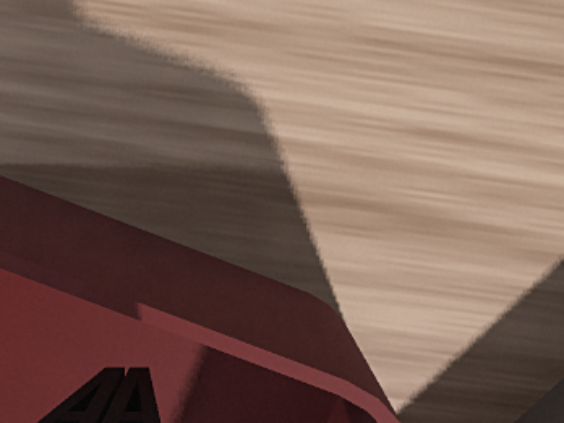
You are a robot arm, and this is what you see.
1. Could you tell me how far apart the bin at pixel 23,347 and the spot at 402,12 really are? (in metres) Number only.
0.124
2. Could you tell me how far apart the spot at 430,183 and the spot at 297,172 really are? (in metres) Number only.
0.033
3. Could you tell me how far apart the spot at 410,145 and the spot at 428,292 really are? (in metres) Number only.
0.037
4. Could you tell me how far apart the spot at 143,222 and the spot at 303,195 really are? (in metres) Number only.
0.041
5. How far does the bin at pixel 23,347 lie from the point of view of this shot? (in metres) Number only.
0.129
